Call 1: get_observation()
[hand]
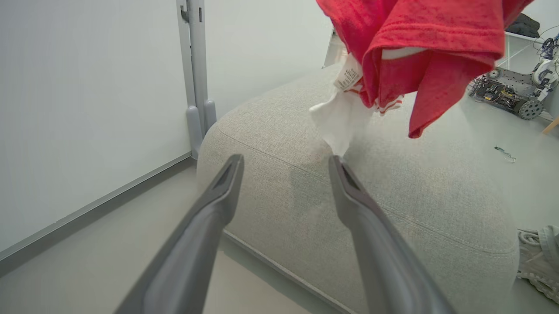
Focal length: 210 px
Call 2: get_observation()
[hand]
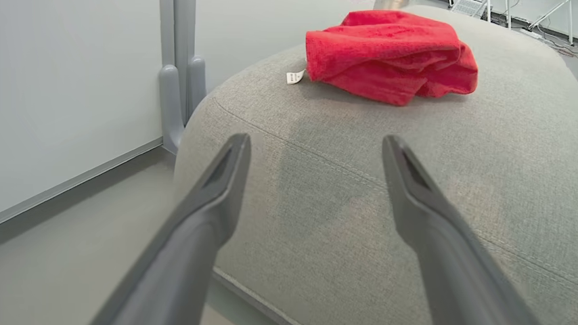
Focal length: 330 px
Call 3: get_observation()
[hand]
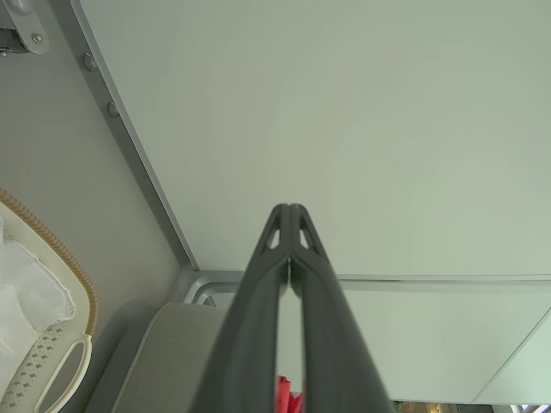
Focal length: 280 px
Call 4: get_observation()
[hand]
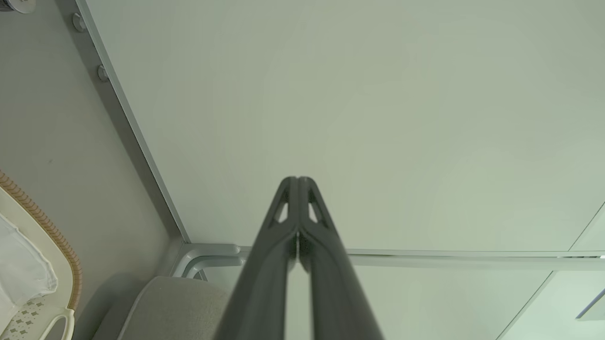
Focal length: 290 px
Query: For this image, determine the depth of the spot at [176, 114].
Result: 615 mm
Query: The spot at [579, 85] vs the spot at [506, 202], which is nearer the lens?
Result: The spot at [579, 85]
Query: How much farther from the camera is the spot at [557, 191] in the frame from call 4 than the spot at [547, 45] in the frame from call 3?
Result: 267 mm
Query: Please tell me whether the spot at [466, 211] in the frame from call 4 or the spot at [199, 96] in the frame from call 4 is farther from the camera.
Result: The spot at [466, 211] in the frame from call 4
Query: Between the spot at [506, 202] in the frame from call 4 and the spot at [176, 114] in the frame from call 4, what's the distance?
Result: 818 mm
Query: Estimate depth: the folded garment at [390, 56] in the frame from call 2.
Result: 327 mm
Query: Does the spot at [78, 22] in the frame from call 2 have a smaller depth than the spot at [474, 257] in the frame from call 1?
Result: No
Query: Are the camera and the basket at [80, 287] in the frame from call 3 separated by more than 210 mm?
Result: Yes
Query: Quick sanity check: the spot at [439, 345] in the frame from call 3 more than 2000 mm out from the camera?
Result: No
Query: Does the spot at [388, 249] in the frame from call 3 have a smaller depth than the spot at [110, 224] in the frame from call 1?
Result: No
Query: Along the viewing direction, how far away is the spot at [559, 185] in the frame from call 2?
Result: 305 mm
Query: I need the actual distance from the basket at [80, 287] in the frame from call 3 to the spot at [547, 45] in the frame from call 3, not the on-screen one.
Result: 840 mm
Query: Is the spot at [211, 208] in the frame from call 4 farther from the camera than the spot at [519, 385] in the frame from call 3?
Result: No
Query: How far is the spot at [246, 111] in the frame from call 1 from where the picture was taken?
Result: 428 mm
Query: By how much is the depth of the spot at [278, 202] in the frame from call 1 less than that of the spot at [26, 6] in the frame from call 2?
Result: 62 mm
